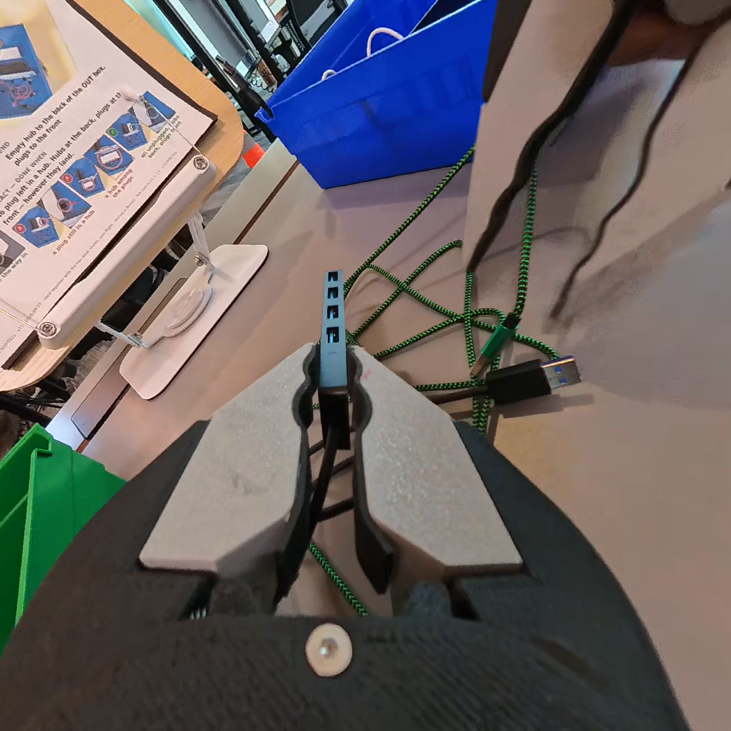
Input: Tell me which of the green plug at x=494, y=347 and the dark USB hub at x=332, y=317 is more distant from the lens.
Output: The green plug
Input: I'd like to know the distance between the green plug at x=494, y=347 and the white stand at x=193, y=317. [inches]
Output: About 14.3 in
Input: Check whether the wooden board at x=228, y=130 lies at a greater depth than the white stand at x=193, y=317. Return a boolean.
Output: False
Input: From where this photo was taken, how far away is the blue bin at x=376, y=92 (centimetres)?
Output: About 31.5 cm
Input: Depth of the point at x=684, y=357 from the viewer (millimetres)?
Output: About 169 mm
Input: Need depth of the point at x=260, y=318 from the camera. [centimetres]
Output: About 37.4 cm
